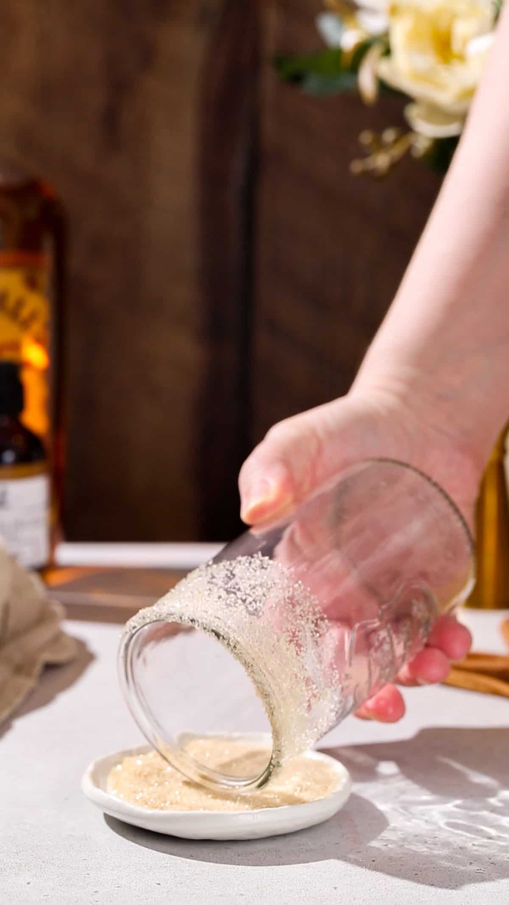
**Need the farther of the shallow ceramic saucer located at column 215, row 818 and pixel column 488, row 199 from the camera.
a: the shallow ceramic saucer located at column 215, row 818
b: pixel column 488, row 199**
b

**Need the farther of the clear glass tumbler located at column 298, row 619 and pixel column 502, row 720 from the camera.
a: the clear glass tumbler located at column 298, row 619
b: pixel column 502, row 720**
b

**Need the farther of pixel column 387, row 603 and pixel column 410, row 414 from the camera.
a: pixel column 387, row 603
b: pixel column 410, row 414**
b

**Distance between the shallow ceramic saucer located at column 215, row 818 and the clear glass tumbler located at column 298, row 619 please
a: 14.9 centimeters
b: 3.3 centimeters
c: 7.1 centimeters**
c

